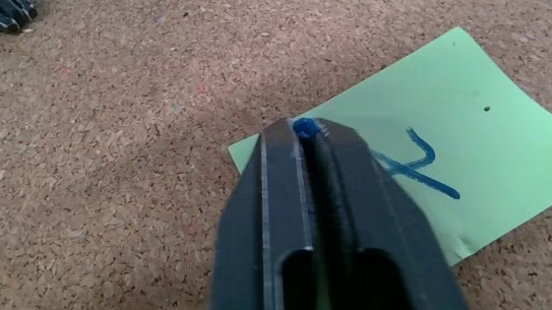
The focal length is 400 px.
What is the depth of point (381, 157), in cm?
10.3
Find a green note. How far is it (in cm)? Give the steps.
Location: (451, 143)
Edges: (385, 69), (536, 215)
Span in pixels = sqrt((536 - 385)^2 + (215 - 69)^2) = 210 px
Physical span ≈ 5.3 cm
Distance = focal length * physical span / span in pixels = 400 * 5.3 / 210 = 10.1 cm
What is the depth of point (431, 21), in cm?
13.1
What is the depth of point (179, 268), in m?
0.090
